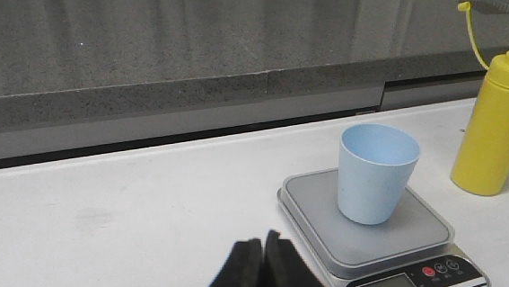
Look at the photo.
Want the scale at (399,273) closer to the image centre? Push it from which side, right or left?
right
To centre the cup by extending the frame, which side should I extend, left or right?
right
